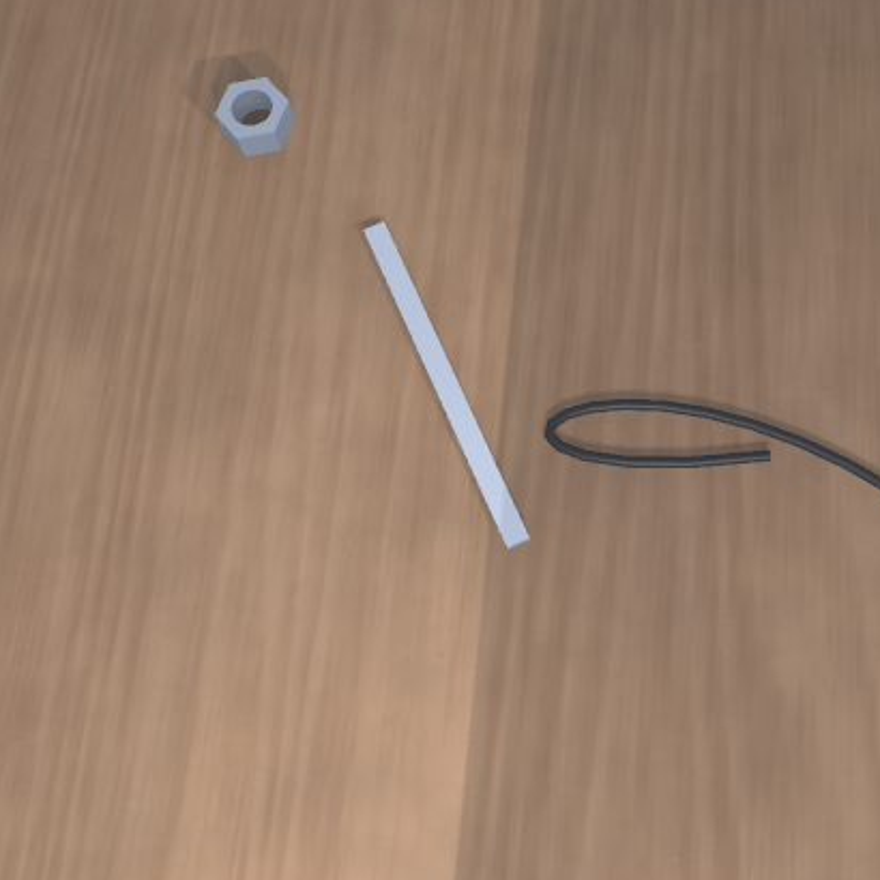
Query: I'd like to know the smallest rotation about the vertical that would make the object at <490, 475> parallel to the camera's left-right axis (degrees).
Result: 67°
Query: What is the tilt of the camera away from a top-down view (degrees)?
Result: 19°
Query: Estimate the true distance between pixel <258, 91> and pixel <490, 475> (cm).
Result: 22.8 cm
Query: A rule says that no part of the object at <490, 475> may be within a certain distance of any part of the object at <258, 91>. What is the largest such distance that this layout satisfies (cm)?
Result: 6.5 cm
